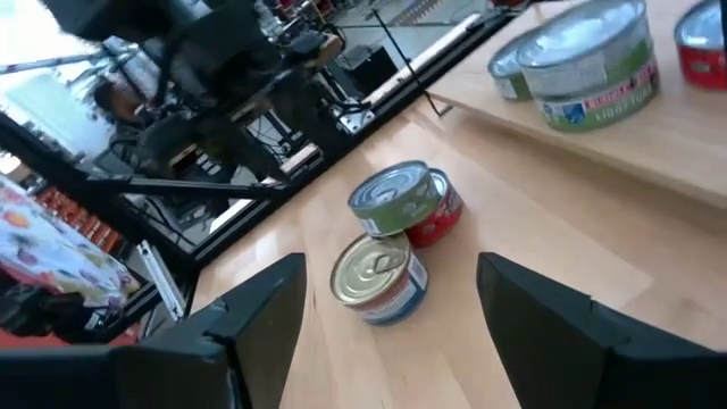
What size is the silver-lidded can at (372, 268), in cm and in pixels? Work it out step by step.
Physical span ~ 8.7 cm
Edges: (346, 249), (418, 303)
Span in pixels = sqrt((418 - 346)**2 + (303 - 249)**2) = 90 px
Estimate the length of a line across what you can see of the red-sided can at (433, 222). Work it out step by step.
Physical span ~ 6.9 cm
Edges: (423, 247), (449, 183)
Span in pixels = sqrt((449 - 423)**2 + (247 - 183)**2) = 69 px
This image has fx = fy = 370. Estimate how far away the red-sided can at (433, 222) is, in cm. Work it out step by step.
Depth = focal length * physical span / span in pixels = 370 * 6.9 / 69 = 37.0 cm
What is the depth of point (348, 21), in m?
3.912
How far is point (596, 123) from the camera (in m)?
0.277
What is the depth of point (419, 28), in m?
3.545
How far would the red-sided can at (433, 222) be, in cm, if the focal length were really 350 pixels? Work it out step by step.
Depth = focal length * physical span / span in pixels = 350 * 6.9 / 69 = 35.0 cm
